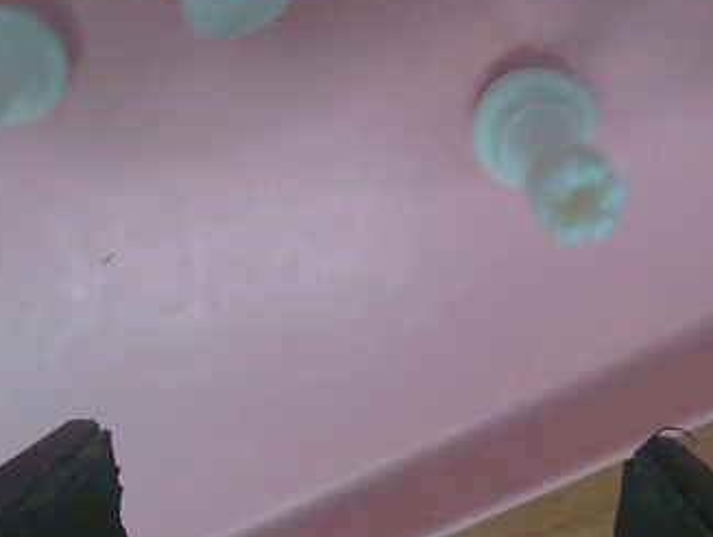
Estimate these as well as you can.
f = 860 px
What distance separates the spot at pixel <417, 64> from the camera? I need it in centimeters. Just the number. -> 11.8
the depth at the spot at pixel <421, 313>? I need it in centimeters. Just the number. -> 14.1
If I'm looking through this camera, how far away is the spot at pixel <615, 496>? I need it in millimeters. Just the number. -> 169
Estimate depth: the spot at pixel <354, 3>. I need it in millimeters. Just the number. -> 114
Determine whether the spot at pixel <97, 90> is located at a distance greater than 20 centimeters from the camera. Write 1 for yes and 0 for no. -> 0
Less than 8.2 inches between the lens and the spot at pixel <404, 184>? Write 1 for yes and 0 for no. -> 1
